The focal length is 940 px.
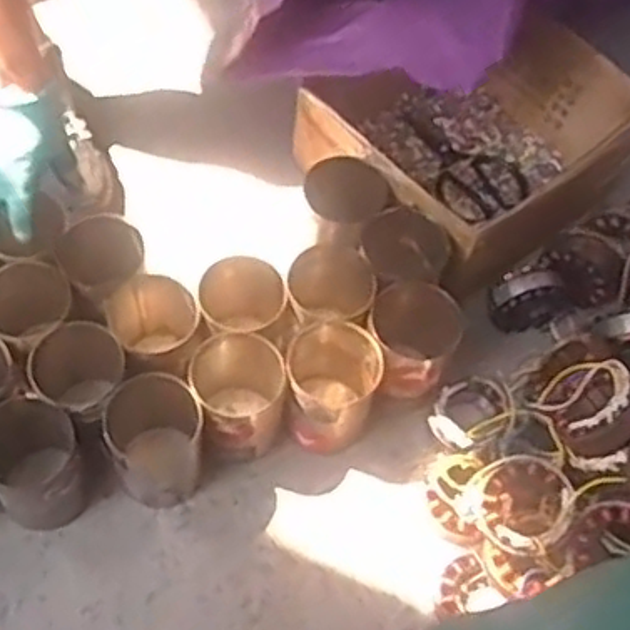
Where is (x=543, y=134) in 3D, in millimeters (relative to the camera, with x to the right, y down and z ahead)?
(288, -228, 1231)

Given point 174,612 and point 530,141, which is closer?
point 174,612

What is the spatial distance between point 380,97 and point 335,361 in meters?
0.39

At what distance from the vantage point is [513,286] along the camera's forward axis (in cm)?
105.0

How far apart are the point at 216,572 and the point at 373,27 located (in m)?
0.63

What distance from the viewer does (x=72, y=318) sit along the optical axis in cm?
95.1

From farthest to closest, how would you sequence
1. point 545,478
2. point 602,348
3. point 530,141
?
point 530,141
point 602,348
point 545,478

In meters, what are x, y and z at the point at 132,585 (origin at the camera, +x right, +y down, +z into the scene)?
(-0.178, 0.265, 0.906)

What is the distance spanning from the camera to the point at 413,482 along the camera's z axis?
3.203ft

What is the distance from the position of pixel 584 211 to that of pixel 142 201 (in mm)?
527

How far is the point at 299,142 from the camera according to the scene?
1130mm

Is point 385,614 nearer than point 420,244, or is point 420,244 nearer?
point 385,614

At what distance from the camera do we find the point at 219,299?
3.251ft

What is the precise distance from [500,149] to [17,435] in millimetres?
702

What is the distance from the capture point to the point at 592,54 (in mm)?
1118

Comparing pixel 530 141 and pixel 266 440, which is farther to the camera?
pixel 530 141

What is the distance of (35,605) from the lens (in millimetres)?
902

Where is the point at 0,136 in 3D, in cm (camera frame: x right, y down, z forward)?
(-27.8, -15.8, 81.9)

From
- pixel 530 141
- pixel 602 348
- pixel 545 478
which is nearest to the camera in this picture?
pixel 545 478

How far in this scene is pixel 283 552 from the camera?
37.47 inches

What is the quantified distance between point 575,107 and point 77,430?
2.348 feet

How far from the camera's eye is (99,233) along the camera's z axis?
977mm

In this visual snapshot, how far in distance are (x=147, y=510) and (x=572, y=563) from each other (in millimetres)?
414
